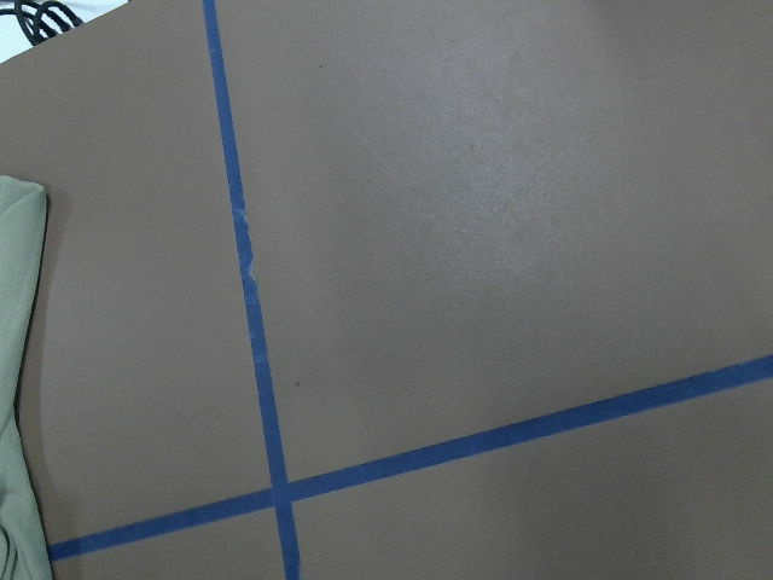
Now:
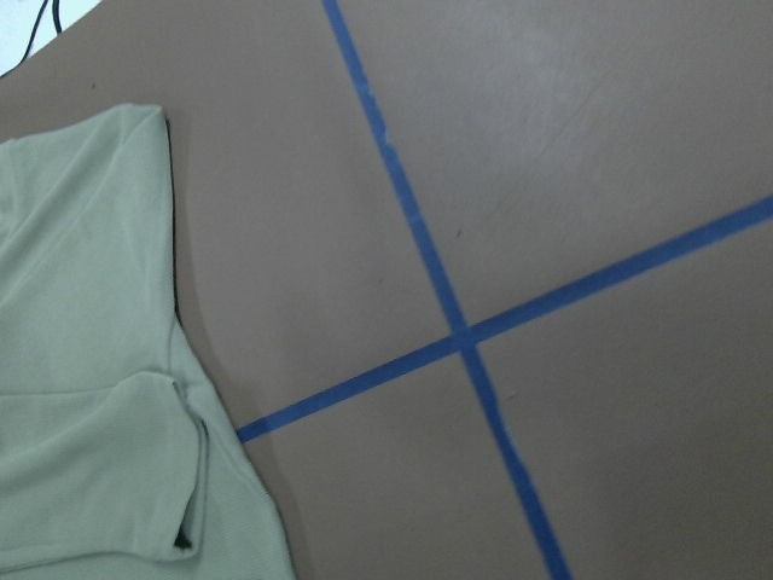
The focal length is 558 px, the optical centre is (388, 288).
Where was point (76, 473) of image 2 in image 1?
out of view
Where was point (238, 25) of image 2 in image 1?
[136, 119]
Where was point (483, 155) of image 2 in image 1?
[334, 309]
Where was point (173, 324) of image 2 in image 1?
[7, 421]
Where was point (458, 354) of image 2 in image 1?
[272, 510]
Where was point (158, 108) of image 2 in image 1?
[41, 187]
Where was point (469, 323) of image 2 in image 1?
[289, 479]
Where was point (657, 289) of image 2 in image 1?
[462, 481]
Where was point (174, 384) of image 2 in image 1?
out of view
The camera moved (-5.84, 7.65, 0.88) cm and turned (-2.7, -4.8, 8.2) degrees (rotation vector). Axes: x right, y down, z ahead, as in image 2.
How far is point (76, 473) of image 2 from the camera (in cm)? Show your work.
Same point in image 1: out of view, so can't triangulate
Estimated depth ≈ 38.7 cm
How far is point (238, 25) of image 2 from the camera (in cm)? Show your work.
Same point in image 1: (136, 119)
Lens distortion: small
Without the rotation = (136, 119) rotated by (2.7, 4.8, -8.2) degrees = (165, 130)
Parallax in y = 130 - 25 = 105 px
Pixels from centre = 130 - 288 = -158 px
Depth = (focal length × move down - pixels from centre × move ahead) / parallax = (558 × 7.65 - (-158) × 0.88) / 105 = (4268.7 - (-139.04)) / 105 = 4407.74 / 105 = 42.0 cm
